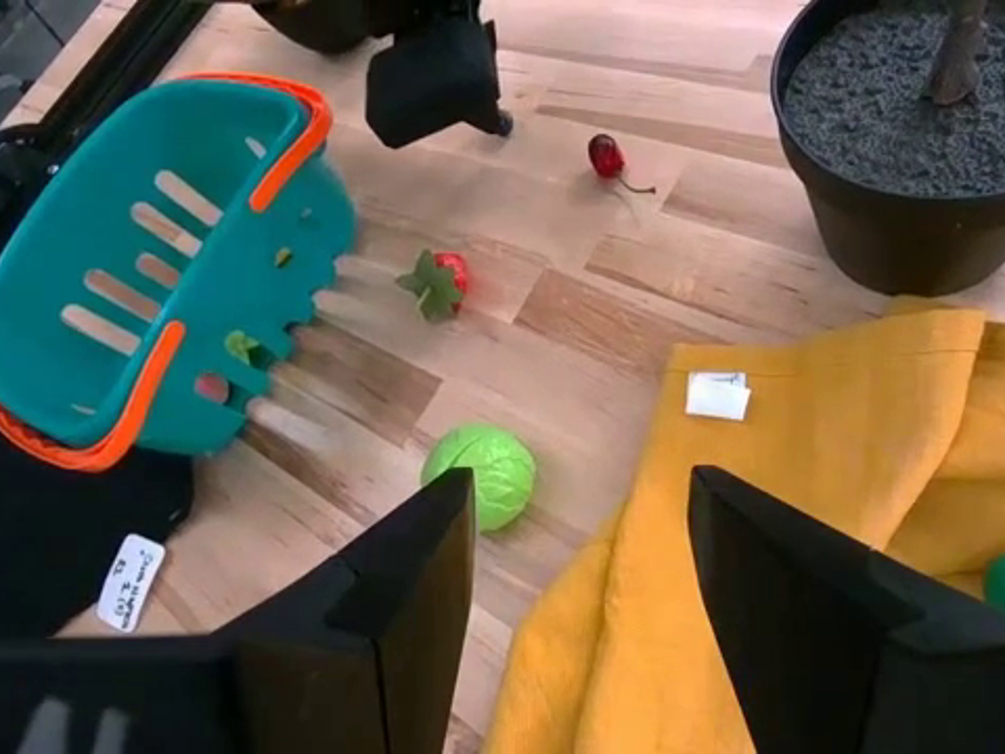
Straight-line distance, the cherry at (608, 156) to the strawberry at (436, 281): 12 cm.
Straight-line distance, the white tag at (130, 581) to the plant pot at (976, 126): 47 cm.
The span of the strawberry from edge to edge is 3 cm.
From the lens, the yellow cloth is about 25 cm away.
